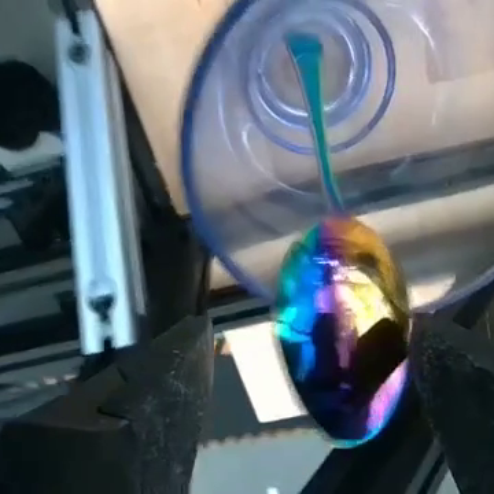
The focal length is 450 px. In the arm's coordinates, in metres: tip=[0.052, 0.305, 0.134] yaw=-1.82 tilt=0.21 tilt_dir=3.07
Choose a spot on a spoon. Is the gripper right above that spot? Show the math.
Spoon: pixel (342, 330)
Going straight down, the gripper lands at: (320, 325)
Gap right in the image ≈ 0.004 m
Gap up in the image ≈ 0.005 m
Image right, in the arm's axes = (cos(yaw), sin(yaw)) = (cos(-1.82), sin(-1.82)) = (-0.247, -0.969)
Image up, in the arm's axes = (-sin(yaw), cos(yaw)) = (0.969, -0.247)
Move = gap right · image right + gap up · image up = 0.004 · (-0.247, -0.969) + 0.005 · (0.969, -0.247) = (0.004, -0.005) m
Goal = tip + move = (0.052, 0.305) + (0.004, -0.005) = (0.056, 0.300) m
Length of the move = √(0.004² + (-0.005)²) = 0.006 m
Lined up (within 0.02 m)? 0.006 < 0.02, so yes
